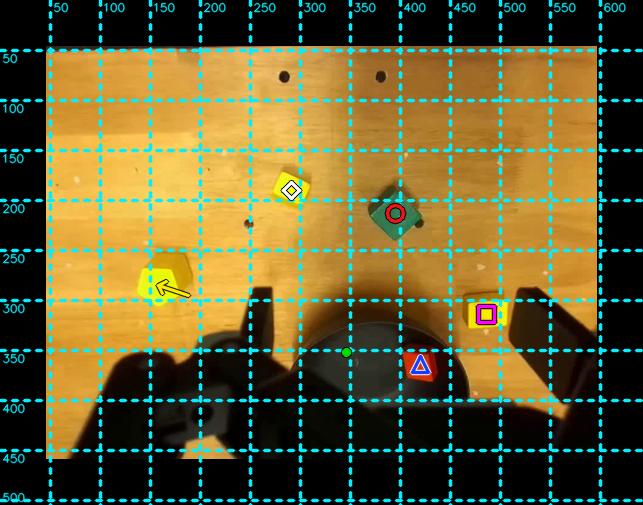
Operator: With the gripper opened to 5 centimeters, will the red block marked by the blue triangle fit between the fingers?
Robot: yep
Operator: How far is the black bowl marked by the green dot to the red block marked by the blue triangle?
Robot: around 7.7 centimeters
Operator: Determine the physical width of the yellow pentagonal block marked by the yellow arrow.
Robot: around 5.6 centimeters
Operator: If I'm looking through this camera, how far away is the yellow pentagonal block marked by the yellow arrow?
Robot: around 40.2 centimeters
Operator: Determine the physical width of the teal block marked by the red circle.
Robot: around 3.6 centimeters
